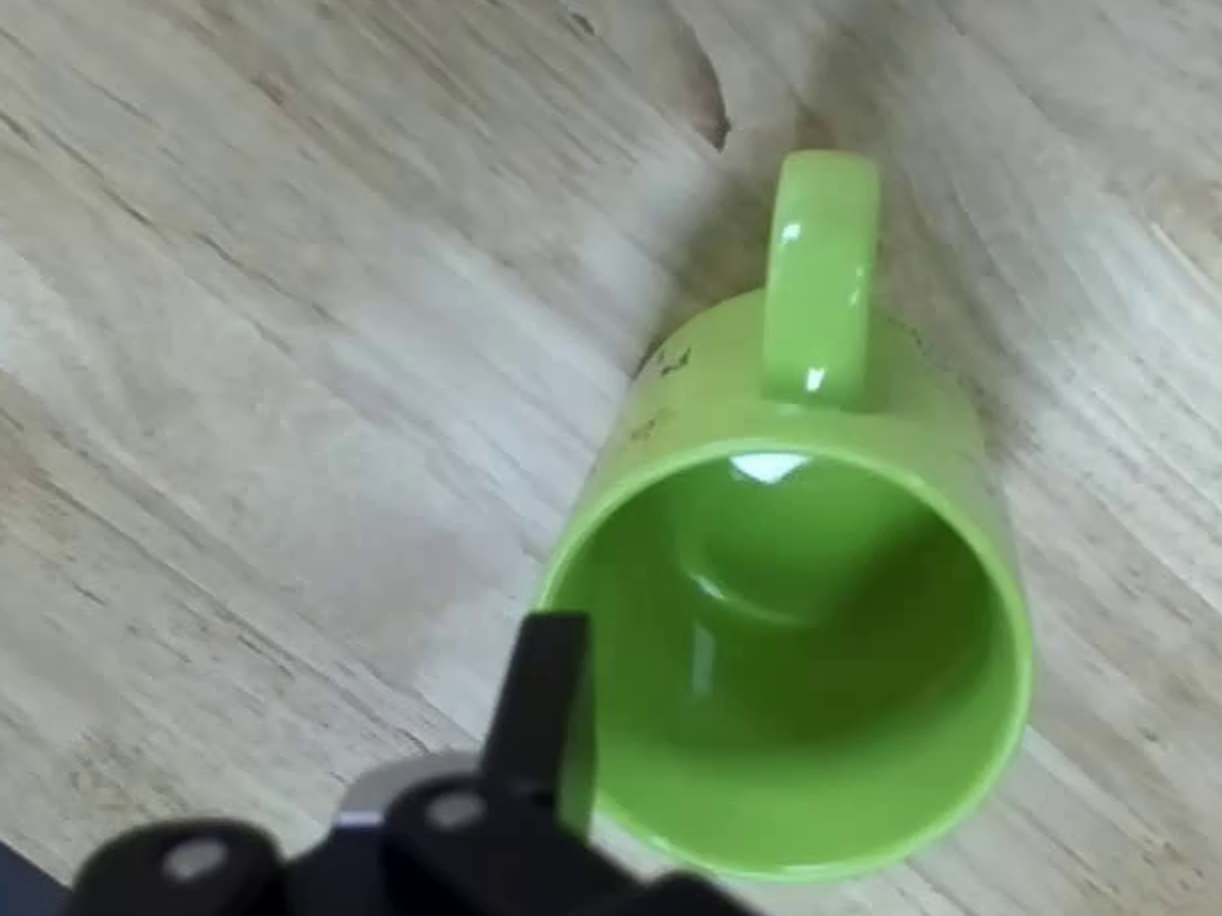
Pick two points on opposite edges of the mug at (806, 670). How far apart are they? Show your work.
Actual size ≈ 11.0 cm
Opposite edges: (697, 317), (867, 867)
Apparent size = √((867 − 697)² + (867 − 317)²) = 576 px
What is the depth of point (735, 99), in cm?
30.1
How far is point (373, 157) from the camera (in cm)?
31.3
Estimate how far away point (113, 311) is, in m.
0.333
